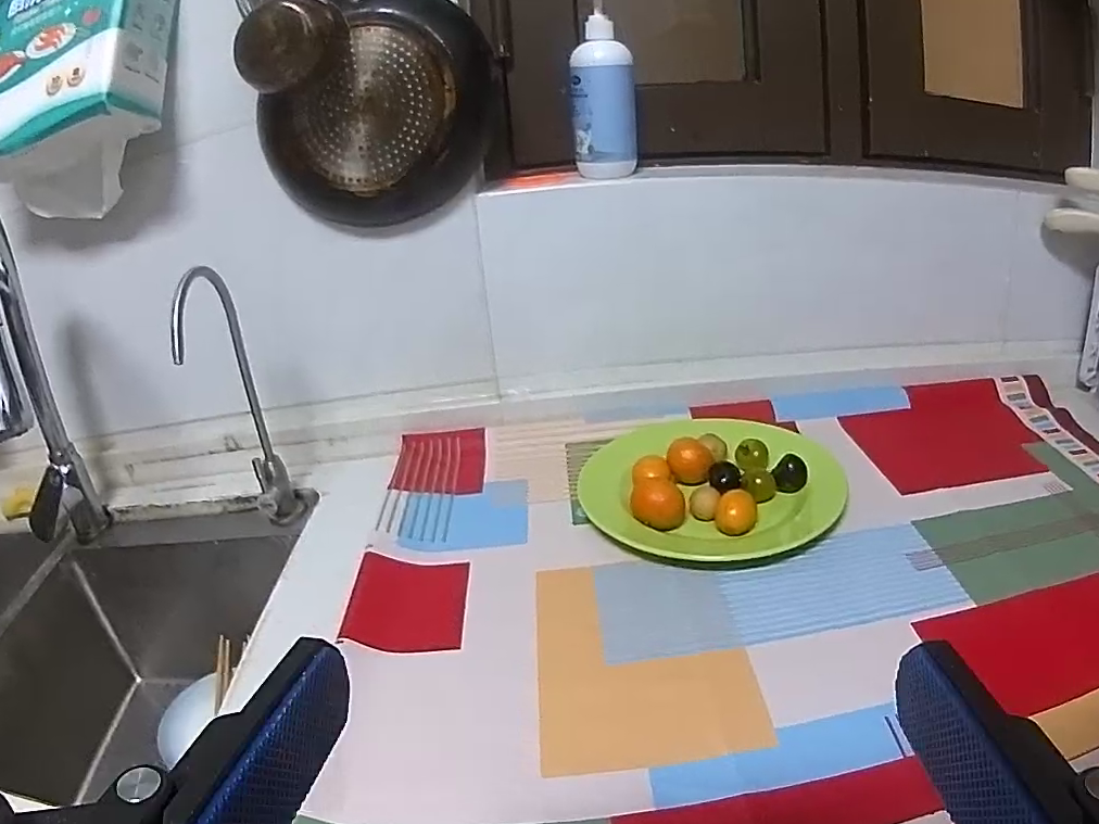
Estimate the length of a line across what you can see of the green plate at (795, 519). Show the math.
Actual span ~ 21.6 cm
Edge pixels: (577, 491), (847, 491)
Span in the image = 847 - 577 = 270 px
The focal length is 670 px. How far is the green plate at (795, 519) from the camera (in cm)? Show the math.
Distance from the camera = focal length * actual span / span in the image = 670 * 21.6 / 270 = 53.6 cm
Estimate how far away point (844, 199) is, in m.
0.60
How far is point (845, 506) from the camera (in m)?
0.49
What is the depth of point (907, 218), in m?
0.62
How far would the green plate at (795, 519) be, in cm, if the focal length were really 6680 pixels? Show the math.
Distance from the camera = focal length * actual span / span in the image = 6680 * 21.6 / 270 = 534.4 cm
